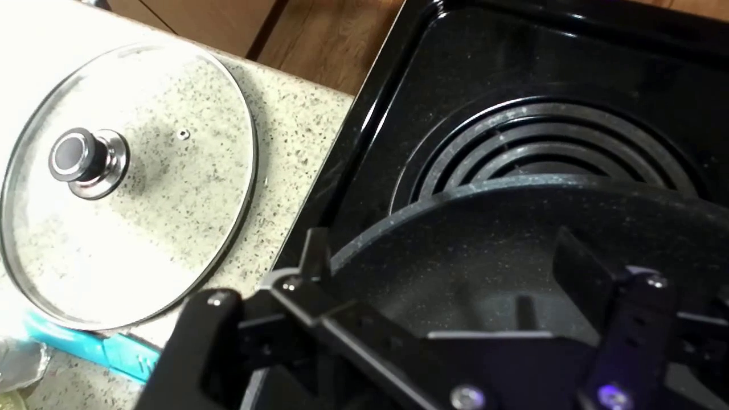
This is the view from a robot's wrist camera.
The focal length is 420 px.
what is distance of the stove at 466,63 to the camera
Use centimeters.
27.4 centimeters.
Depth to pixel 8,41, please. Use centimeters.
46.3 centimeters.
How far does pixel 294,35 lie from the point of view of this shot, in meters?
1.414 meters.
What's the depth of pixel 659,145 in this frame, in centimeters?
22.6 centimeters.
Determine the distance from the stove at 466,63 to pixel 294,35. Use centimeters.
127.7 centimeters.
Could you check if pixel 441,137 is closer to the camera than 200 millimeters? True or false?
False.
